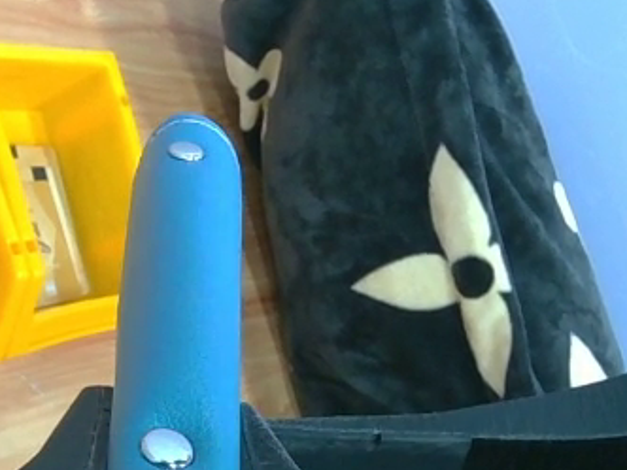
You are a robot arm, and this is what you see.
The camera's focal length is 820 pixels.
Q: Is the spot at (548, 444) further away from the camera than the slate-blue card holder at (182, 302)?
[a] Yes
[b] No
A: a
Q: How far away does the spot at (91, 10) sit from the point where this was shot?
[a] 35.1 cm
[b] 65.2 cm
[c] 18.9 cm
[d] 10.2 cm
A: b
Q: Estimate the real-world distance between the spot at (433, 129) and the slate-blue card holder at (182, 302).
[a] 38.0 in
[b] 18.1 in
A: b
